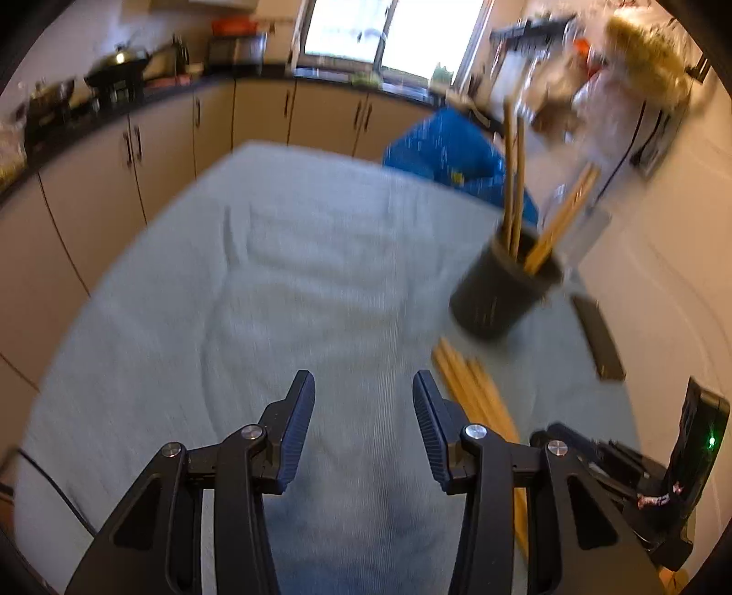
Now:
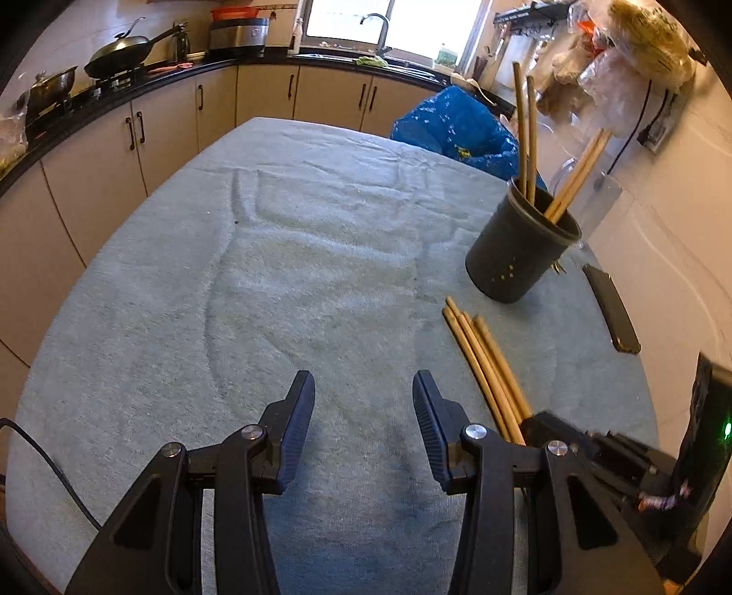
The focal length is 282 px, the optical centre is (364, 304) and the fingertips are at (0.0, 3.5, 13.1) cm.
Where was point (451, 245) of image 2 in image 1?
[436, 284]
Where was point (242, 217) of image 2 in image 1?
[234, 257]
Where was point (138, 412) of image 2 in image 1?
[142, 446]
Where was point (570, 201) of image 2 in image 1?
[555, 241]
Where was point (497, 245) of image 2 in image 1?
[480, 290]
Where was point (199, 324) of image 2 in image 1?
[196, 366]
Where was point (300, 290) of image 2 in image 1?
[290, 334]
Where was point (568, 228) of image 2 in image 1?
[550, 274]
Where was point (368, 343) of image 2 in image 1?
[354, 386]
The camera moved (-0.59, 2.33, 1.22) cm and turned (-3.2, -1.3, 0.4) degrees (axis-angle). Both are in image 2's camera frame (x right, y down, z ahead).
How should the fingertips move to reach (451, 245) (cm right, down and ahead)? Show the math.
Same point in image 1: (436, 284)
Lens distortion: too large to triangulate
Depth ≈ 29.1 cm
Right of the camera ≈ 9.4 cm
Down from the camera ≈ -6.4 cm
Offset = (right, down, depth) − fingertips = (9.4, -6.4, 29.1) − (0.0, 3.5, 13.1) = (9.4, -9.9, 16.0) cm
Between the fingers? no
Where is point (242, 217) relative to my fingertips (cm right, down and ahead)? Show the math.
Same point in image 1: (234, 257)
Lens distortion: too large to triangulate
Depth ≈ 24.5 cm
Right of the camera ≈ -11.8 cm
Down from the camera ≈ -8.4 cm
Offset = (right, down, depth) − fingertips = (-11.8, -8.4, 24.5) − (0.0, 3.5, 13.1) = (-11.8, -11.9, 11.4) cm
Between the fingers? no
